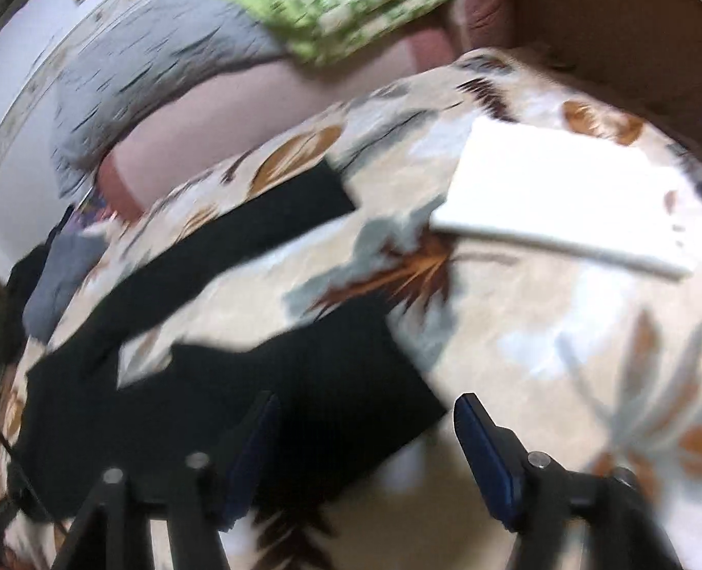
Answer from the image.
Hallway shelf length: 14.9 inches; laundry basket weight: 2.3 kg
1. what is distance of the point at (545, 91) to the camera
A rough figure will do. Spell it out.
thirty-two centimetres
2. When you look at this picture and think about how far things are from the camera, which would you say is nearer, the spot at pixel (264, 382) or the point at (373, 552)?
the point at (373, 552)
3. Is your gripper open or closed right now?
My gripper is open, with its two fingers apart.
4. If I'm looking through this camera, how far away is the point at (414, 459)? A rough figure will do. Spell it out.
thirteen centimetres
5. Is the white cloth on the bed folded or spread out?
The white cloth is folded.
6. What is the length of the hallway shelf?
The hallway shelf is 14.9 inches long.
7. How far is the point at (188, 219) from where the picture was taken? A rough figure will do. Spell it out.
forty centimetres
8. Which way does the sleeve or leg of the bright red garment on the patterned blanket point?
The garment there is black, not red.
